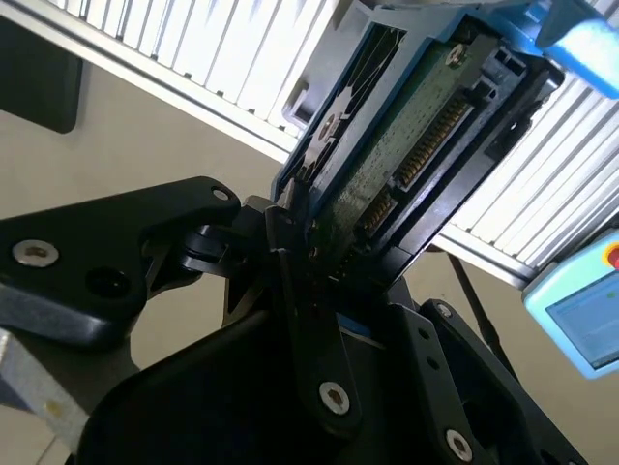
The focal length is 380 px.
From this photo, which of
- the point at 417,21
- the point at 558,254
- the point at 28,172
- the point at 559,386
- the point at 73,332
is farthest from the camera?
the point at 559,386

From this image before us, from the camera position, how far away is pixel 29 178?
1.428 m

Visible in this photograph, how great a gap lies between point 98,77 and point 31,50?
0.591ft

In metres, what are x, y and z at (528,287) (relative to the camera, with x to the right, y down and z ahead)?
(0.300, 0.077, 0.518)

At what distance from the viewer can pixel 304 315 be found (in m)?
0.083

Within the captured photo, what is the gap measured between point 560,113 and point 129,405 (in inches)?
20.09

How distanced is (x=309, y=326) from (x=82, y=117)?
1.490 m

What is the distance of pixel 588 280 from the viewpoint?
487 mm

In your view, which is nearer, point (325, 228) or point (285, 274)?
point (285, 274)

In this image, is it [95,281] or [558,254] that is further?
[558,254]

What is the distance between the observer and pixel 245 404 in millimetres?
67

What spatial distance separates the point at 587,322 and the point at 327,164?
1.818 feet

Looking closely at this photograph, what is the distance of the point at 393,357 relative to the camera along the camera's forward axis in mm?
93

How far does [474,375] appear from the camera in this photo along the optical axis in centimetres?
10.1

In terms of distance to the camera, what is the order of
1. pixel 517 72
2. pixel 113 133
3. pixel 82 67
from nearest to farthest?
pixel 517 72
pixel 82 67
pixel 113 133

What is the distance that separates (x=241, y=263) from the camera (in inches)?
4.36

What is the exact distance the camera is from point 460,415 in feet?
0.255

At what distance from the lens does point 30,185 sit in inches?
56.82

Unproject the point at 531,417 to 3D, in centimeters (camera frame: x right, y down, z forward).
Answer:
(5.3, 4.4, 8.9)

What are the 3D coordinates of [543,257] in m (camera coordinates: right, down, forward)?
(0.322, 0.037, 0.519)

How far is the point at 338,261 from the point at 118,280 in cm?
6.1

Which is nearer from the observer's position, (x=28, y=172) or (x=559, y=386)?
(x=28, y=172)

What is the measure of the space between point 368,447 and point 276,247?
0.053 m
